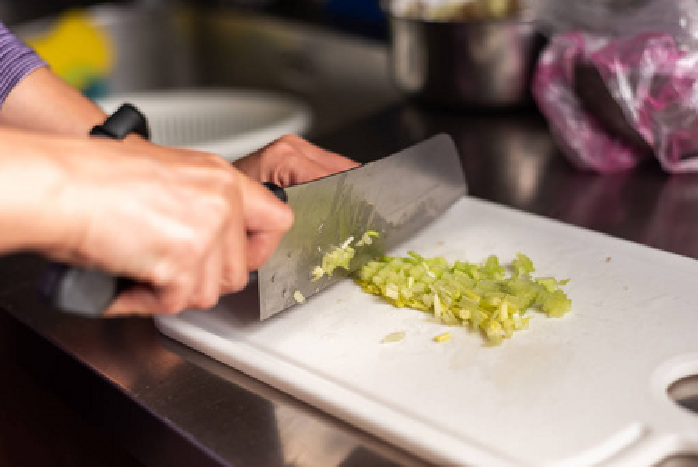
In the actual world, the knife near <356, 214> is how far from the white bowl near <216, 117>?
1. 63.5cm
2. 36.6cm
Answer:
1
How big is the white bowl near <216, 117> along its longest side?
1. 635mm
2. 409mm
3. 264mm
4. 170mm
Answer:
3
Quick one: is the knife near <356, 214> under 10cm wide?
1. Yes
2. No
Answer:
1
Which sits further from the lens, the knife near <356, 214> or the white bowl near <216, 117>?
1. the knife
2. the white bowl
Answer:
2
